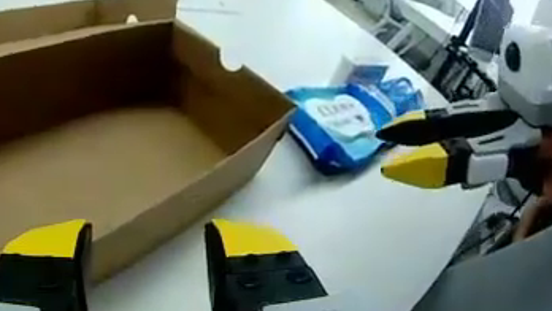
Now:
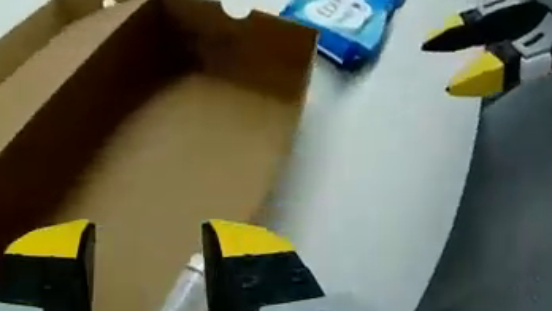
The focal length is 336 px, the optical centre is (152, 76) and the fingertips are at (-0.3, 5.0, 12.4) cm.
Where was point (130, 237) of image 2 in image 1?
[41, 203]
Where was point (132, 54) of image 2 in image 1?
[124, 61]
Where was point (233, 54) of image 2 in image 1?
[212, 103]
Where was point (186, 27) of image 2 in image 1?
[182, 62]
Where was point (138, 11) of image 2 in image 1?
[146, 27]
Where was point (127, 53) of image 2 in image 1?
[123, 58]
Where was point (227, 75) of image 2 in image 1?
[196, 117]
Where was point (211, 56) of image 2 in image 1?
[193, 97]
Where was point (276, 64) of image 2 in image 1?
[243, 123]
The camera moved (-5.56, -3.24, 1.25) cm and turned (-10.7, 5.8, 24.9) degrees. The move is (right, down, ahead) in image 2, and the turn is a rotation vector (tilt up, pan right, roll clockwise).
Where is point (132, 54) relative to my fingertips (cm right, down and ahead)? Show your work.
Match in image 1: (124, 61)
Lens distortion: small
Without the rotation = (124, 61) rotated by (10.7, -5.8, -24.9) degrees = (72, 19)
Shift in x = 72 - 132 = -60 px
Pixels from centre = 72 - 152 = -80 px
Depth = (focal length * move right - pixels from centre * move ahead) / shift = (336 * (-5.56) - (-80) * 1.25) / (-60) = (-1868.16 - (-100)) / (-60) = -1768.16 / (-60) = 29.5 cm
Right of the camera = (x - centre x) * depth / focal length = (132 - 152) * 29.5 / 336 = -1.8 cm
Down from the camera = (y - centre y) * depth / focal length = (54 - 76) * 29.5 / 336 = -1.9 cm
Offset = (right, down, depth) - fingertips = (-1.8, -1.9, 29.5) - (-0.3, 5.0, 12.4) = (-1.5, -6.9, 17.1) cm
Would the fingertips close on that exact spot? no
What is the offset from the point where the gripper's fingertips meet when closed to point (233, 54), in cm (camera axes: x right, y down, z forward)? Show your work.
Match in image 1: (212, 103)
Lens distortion: small
Without the rotation = (212, 103) rotated by (10.7, -5.8, -24.9) degrees = (171, 22)
Shift in x = 171 - 233 = -62 px
Pixels from centre = 171 - 152 = 19 px
Depth = (focal length * move right - pixels from centre * move ahead) / shift = (336 * (-5.56) - 19 * 1.25) / (-62) = (-1868.16 - 23.75) / (-62) = -1891.91 / (-62) = 30.5 cm
Right of the camera ≈ 7.6 cm
Down from the camera ≈ -2.0 cm
Offset = (right, down, depth) - fingertips = (7.6, -2.0, 30.5) - (-0.3, 5.0, 12.4) = (7.9, -7.0, 18.1) cm
Would the fingertips close on that exact spot? no
